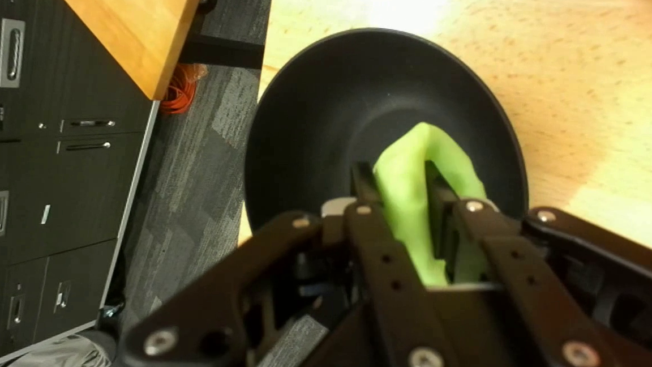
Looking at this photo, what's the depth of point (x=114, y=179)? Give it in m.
Maybe 1.69 meters.
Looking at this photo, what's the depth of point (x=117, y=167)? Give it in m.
Maybe 1.66 meters.
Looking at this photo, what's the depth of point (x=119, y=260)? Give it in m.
Maybe 2.19 meters.
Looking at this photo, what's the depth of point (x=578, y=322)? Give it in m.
Maybe 0.08 meters.
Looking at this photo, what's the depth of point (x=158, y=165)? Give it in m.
Maybe 1.95 meters.
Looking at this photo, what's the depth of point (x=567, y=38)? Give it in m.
Maybe 0.21 meters.
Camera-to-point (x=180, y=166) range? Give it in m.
About 1.86 meters.
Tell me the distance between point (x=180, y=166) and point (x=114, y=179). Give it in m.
roughly 0.27 meters
